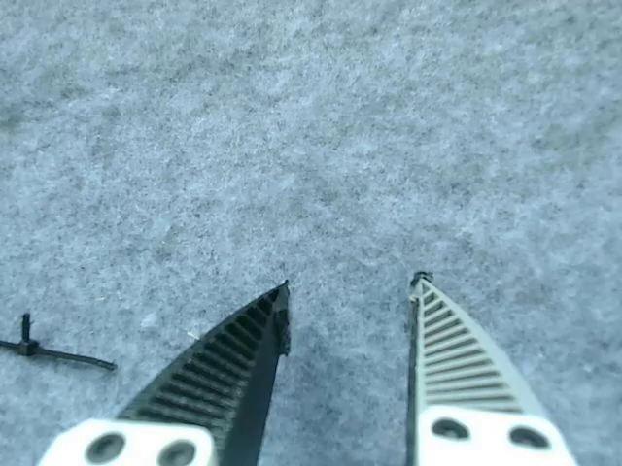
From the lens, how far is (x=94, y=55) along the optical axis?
0.549ft

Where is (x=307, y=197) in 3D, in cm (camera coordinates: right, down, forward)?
(-0.1, -1.1, 13.8)

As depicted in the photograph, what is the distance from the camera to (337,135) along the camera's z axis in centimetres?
13.9

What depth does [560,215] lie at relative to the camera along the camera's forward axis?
0.397ft

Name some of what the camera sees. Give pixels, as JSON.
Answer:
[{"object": "small black tie", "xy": [49, 352]}]

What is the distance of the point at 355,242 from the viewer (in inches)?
5.21

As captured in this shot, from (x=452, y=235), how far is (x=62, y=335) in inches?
5.18

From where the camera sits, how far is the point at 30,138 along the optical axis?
0.168 metres

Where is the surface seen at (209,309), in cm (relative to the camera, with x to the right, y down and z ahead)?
(-3.2, 2.4, 13.9)

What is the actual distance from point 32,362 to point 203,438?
112 millimetres

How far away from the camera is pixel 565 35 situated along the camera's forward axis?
0.424 feet

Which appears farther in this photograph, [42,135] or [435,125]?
[42,135]

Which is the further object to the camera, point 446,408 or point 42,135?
point 42,135

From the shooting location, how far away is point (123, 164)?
0.511 ft

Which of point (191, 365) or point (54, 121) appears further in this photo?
point (54, 121)

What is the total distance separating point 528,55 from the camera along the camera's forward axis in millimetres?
131

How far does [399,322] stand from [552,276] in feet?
0.140

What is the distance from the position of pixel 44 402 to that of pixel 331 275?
10.6cm
